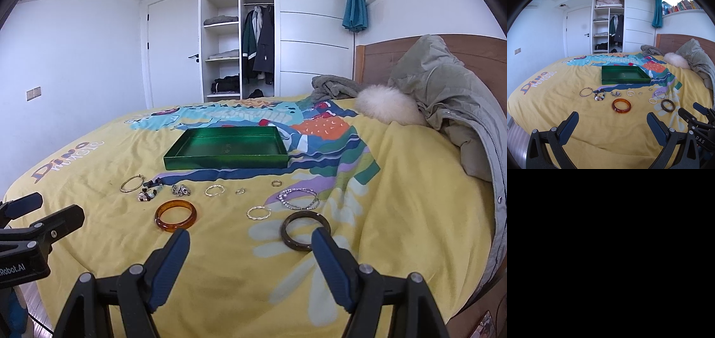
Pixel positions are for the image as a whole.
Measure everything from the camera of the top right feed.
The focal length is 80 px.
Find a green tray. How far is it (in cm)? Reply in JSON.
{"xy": [624, 81], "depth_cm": 44.3}
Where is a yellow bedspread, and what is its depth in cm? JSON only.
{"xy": [559, 98], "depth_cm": 32.3}
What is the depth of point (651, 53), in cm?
90.3
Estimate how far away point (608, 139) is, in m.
0.21
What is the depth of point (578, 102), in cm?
32.5
